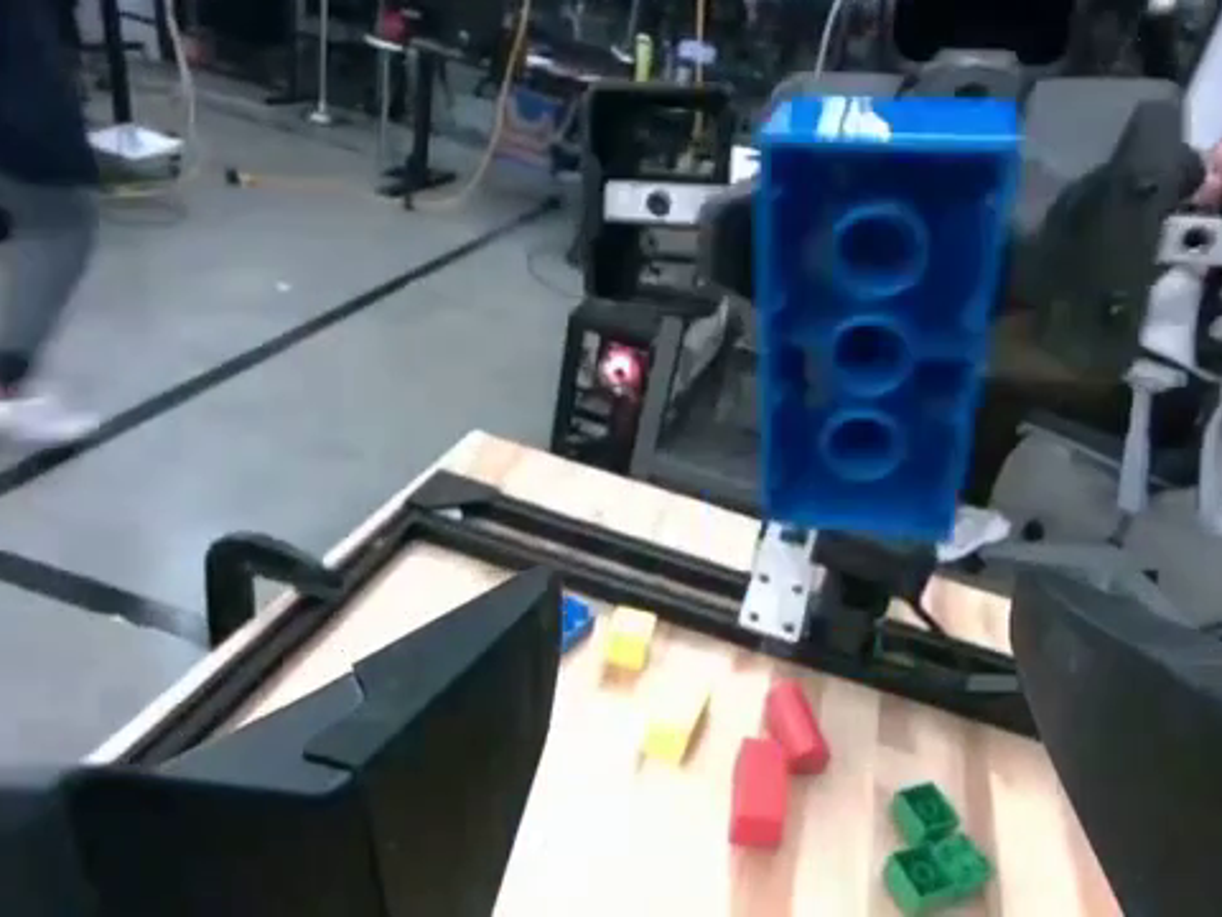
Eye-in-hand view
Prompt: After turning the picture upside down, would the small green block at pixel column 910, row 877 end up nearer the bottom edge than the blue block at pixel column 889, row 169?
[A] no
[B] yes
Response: A

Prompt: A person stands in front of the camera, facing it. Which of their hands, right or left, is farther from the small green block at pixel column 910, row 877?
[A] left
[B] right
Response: B

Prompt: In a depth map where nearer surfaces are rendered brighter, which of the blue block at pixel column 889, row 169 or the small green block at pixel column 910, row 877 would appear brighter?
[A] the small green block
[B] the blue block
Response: B

